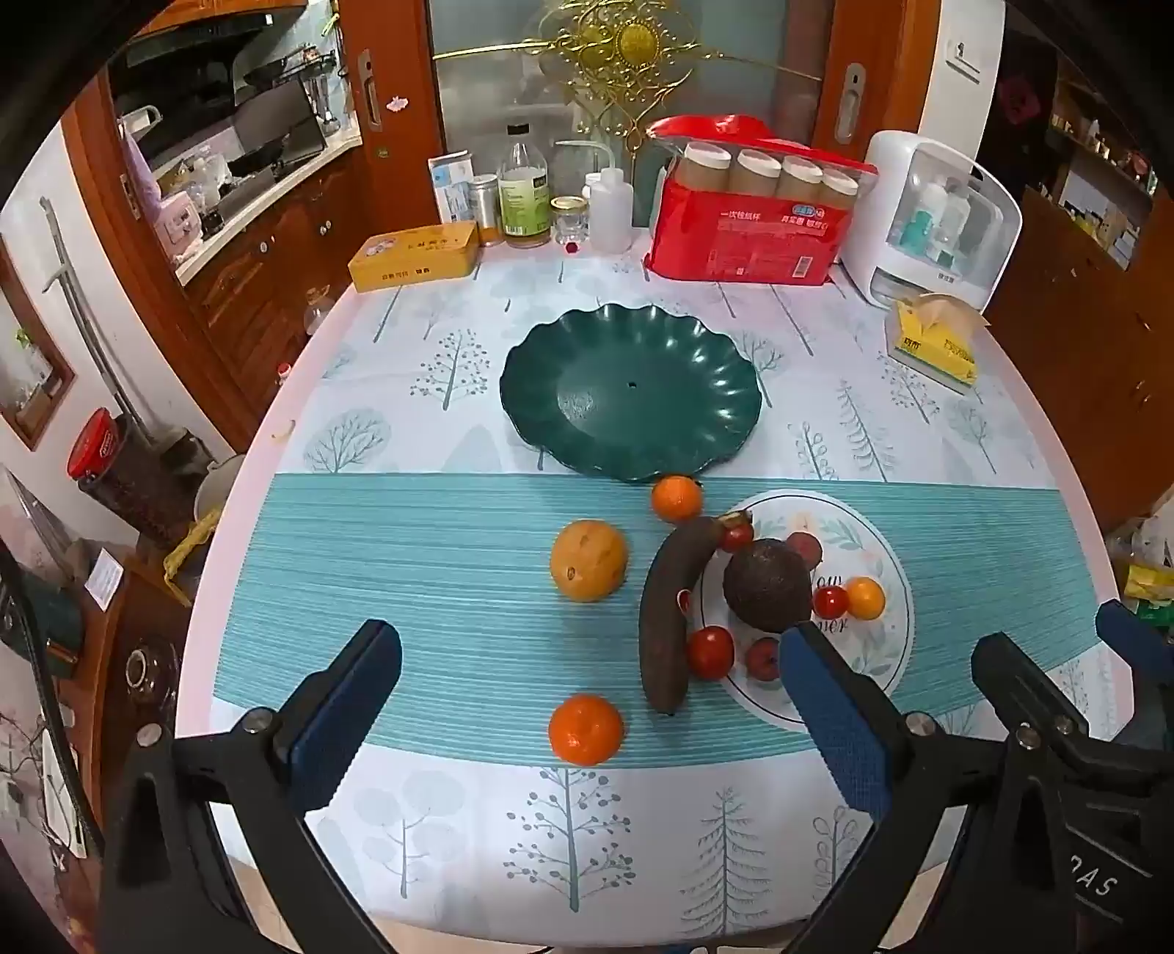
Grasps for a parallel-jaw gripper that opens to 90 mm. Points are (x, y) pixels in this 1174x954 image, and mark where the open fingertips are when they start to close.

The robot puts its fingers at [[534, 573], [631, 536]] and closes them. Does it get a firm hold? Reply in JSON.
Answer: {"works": true}

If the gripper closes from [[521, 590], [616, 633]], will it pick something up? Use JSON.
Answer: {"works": false, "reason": "misses"}

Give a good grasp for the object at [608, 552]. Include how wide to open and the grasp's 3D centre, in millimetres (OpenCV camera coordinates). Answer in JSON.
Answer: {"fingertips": [[536, 567], [641, 569]], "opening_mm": 73, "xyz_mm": [3, 49, 309]}

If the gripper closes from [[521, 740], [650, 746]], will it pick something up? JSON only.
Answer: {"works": true}

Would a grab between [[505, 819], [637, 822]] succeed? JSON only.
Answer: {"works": false, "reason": "misses"}

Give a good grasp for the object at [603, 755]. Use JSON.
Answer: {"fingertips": [[535, 727], [638, 735]]}

